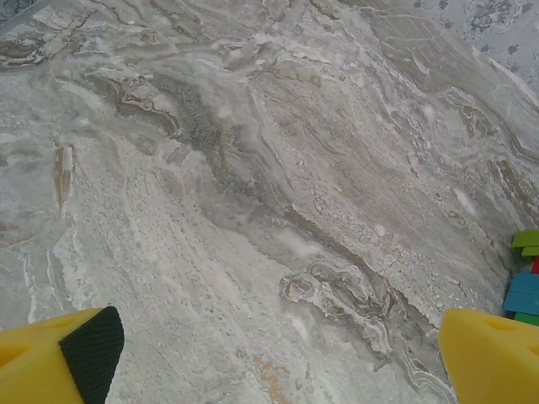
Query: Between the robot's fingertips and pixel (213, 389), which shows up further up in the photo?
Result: the robot's fingertips
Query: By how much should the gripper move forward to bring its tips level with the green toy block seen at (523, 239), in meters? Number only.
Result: 0.219
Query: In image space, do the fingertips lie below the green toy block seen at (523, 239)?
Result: yes
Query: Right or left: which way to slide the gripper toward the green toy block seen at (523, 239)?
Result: right
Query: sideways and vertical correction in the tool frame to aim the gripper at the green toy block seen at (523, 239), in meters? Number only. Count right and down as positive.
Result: [0.251, 0.106]
